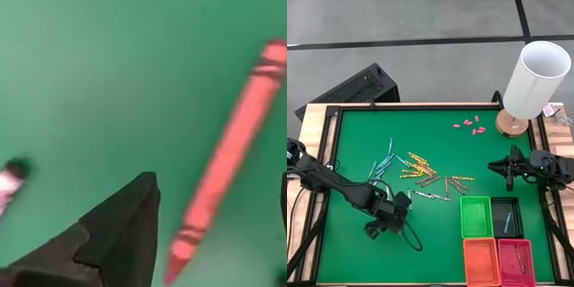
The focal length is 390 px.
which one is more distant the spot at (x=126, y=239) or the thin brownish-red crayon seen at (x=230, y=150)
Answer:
the thin brownish-red crayon seen at (x=230, y=150)
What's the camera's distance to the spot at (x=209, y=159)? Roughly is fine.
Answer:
148 mm
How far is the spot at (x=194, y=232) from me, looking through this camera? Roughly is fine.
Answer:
144 mm
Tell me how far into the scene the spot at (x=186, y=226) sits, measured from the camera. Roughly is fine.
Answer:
144 mm
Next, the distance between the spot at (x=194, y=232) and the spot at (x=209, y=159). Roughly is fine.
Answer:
28 mm
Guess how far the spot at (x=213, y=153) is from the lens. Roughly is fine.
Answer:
147 mm
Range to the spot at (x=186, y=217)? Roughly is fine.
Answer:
145 mm
